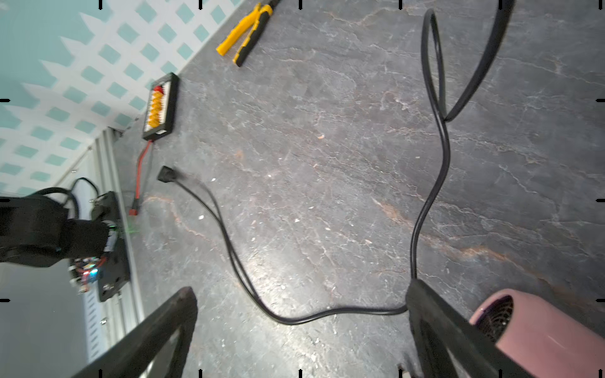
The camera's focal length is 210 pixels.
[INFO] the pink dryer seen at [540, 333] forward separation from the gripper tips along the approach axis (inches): 0.6
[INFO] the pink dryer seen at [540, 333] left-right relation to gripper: right
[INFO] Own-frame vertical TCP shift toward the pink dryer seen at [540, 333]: down
